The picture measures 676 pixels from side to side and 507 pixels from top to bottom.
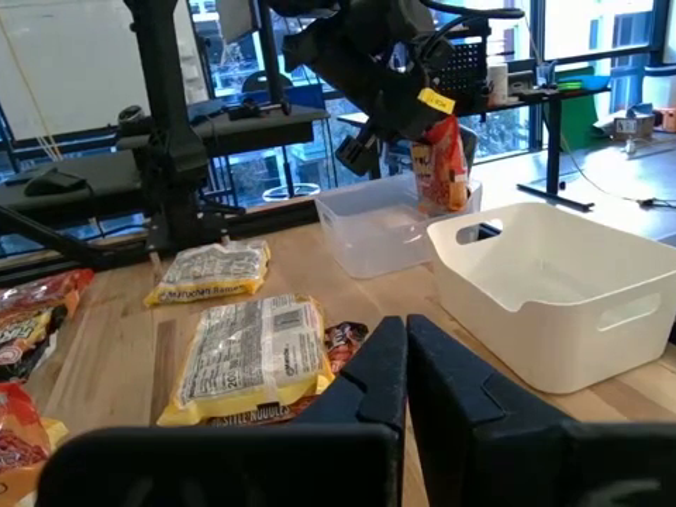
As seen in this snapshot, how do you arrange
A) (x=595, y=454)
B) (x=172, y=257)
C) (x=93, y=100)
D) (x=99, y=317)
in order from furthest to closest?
1. (x=93, y=100)
2. (x=172, y=257)
3. (x=99, y=317)
4. (x=595, y=454)

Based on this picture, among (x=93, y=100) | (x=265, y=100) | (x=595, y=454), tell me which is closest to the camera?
(x=595, y=454)

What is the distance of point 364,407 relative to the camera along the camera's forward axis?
63 mm

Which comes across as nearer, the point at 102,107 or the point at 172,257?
the point at 172,257

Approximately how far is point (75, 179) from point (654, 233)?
2.759 metres

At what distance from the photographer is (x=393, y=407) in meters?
0.064

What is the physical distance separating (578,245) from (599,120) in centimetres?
494.9

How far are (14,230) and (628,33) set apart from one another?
5.591 m

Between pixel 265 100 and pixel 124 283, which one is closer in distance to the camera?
pixel 124 283

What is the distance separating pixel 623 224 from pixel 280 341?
291.9 centimetres

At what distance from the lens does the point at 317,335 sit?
0.330 metres

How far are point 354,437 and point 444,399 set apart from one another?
38mm

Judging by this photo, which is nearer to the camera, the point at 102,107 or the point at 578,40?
the point at 102,107

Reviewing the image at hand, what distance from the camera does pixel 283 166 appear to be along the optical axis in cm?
327.5

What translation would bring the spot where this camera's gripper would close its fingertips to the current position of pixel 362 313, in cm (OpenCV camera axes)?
(0.9, 4.3, 36.7)

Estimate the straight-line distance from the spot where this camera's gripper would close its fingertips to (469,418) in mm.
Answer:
48

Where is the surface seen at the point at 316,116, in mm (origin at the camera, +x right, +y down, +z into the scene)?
(-50, -323, 1082)

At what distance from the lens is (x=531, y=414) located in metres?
0.059

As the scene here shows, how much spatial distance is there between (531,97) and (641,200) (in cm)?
107.7

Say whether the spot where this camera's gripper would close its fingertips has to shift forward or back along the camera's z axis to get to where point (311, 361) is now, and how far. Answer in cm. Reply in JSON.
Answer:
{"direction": "forward", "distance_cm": 19.8}

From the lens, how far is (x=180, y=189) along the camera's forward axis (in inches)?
27.29

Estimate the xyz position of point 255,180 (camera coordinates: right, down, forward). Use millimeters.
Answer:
(-609, -541, 3466)

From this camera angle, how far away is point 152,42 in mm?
602

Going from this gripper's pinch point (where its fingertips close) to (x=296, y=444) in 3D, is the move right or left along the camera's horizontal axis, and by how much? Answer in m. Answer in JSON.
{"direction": "left", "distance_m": 0.021}

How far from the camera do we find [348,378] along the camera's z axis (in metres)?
0.072

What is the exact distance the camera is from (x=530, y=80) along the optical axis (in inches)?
113.86

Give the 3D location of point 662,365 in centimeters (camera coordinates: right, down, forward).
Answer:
(24.8, 8.6, 33.2)
